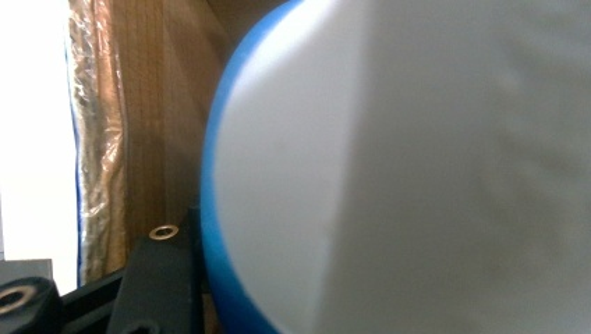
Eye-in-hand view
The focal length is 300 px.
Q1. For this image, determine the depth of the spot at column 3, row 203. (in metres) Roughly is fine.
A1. 0.22 m

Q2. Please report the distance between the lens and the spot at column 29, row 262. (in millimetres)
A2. 223 mm

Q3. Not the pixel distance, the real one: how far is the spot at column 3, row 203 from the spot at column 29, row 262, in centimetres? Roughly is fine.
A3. 5 cm

